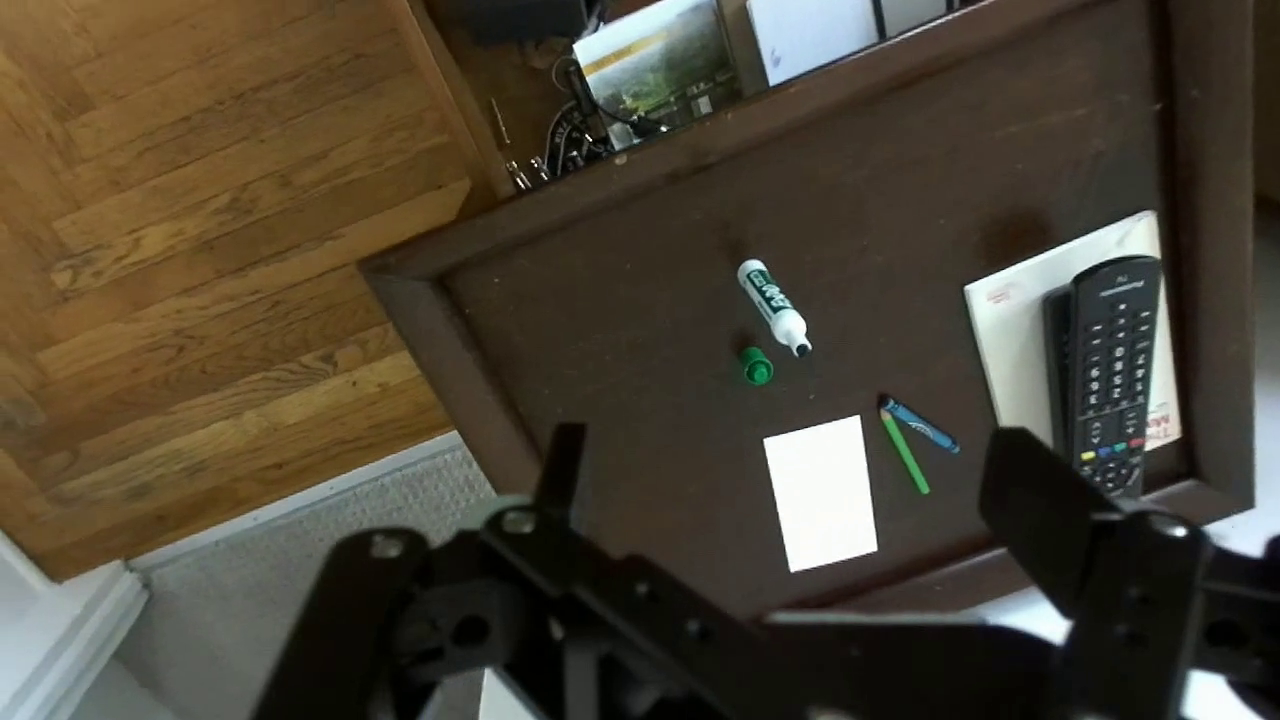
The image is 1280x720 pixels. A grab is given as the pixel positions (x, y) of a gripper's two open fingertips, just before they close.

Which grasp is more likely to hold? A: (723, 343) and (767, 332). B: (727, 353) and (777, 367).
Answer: B

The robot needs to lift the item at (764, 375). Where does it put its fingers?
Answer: [[726, 371], [780, 345]]

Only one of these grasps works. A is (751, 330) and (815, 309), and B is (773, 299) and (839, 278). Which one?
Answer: A

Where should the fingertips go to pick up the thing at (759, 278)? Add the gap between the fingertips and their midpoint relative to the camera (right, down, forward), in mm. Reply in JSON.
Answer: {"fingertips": [[753, 338], [813, 300]], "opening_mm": 37, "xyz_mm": [73, -23, 390]}

